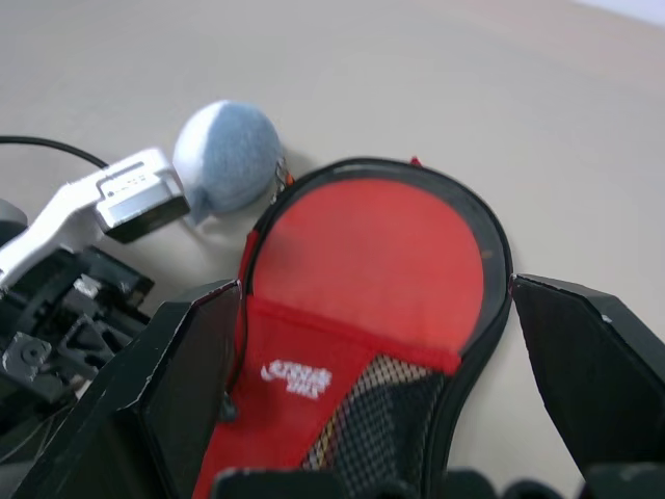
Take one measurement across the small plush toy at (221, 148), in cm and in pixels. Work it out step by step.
True size ≈ 6.9 cm
Endpoints: (206, 107), (243, 205)
Size in the image = √((243 - 206)² + (205 - 107)²) = 105 px
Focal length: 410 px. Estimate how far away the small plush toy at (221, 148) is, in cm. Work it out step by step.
Distance from the camera = focal length × true size / size in the image = 410 × 6.9 / 105 = 26.9 cm
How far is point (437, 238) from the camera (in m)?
0.273
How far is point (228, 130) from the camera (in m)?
0.265
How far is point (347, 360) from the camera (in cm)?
21.9
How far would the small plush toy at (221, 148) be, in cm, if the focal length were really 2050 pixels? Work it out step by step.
Distance from the camera = focal length × true size / size in the image = 2050 × 6.9 / 105 = 134.7 cm
